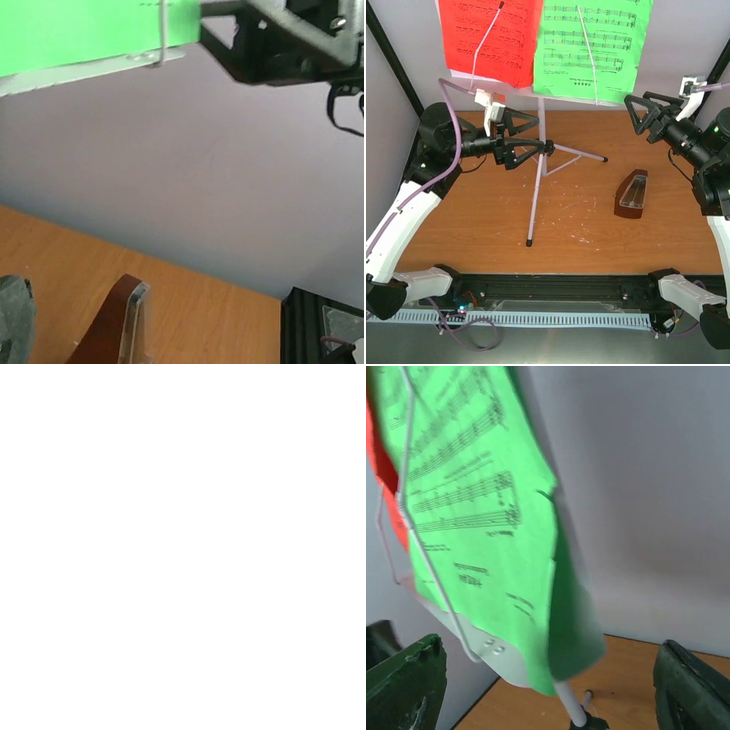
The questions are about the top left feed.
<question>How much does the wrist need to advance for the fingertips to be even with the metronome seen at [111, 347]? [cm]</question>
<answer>The metronome seen at [111, 347] is 25 cm ahead.</answer>
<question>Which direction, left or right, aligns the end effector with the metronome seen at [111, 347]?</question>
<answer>Should be left.</answer>
